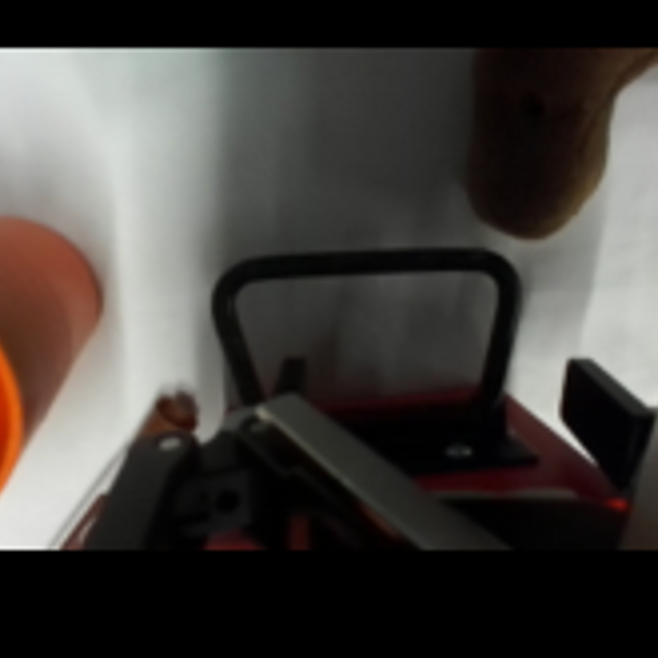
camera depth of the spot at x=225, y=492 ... 104 millimeters
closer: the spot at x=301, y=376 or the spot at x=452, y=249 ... The spot at x=301, y=376
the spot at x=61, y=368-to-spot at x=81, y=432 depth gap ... 61 millimeters
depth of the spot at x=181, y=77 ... 162 millimeters
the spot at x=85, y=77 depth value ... 160 millimeters
